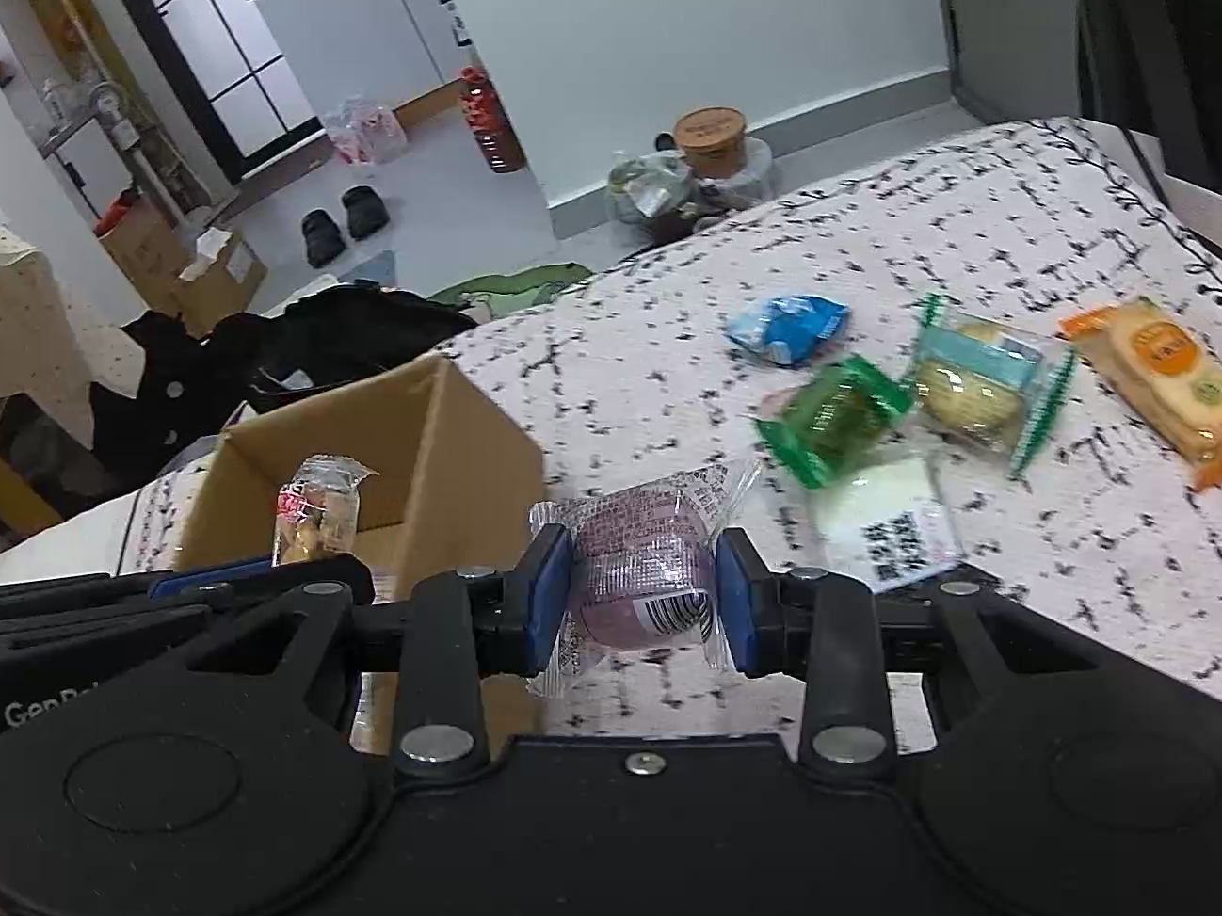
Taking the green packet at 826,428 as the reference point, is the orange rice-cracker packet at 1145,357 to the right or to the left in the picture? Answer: Right
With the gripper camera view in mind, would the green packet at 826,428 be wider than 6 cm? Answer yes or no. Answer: No
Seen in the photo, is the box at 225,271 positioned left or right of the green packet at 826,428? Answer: Left
